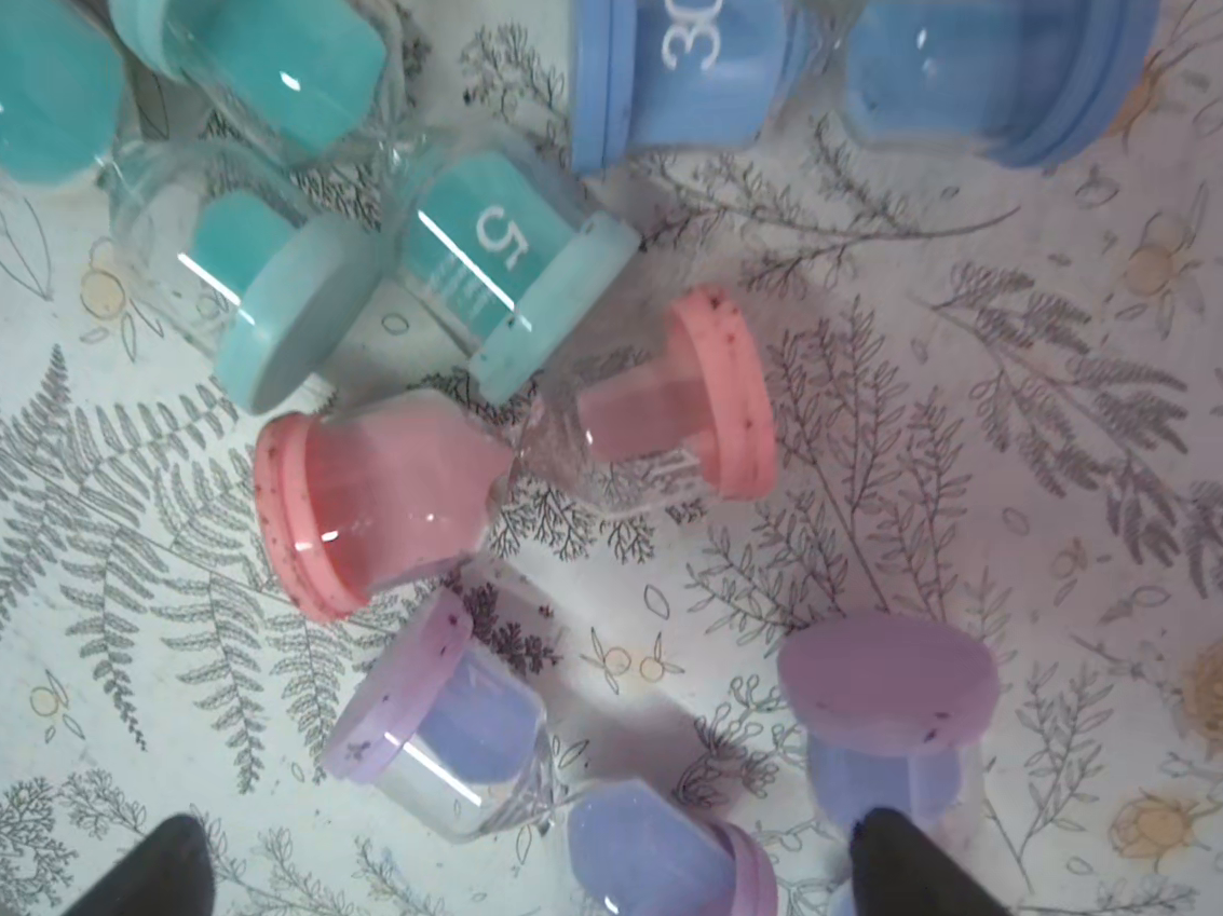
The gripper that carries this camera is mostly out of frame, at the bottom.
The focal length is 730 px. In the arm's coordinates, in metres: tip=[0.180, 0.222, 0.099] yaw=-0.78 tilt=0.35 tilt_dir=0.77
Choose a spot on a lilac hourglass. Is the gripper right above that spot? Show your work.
Lilac hourglass: pixel (479, 735)
Going straight down, the gripper lands at: (528, 616)
Offset right in the image ≈ -0.011 m
Offset up in the image ≈ -0.012 m
Image right, in the arm's axes = (cos(yaw), sin(yaw)) = (cos(-0.78), sin(-0.78)) = (0.711, -0.703)
Image up, in the arm's axes = (-sin(yaw), cos(yaw)) = (0.703, 0.711)
Move = offset right × image right + offset up × image up = -0.011 × (0.711, -0.703) + (-0.012) × (0.703, 0.711) = (-0.016, -0.001) m
New position = tip + move = (0.180, 0.222) + (-0.016, -0.001) = (0.164, 0.221) m
Length of the move = √((-0.016)² + (-0.001)²) = 0.016 m
Lined up (within 0.02 m)? 0.016 < 0.02, so yes
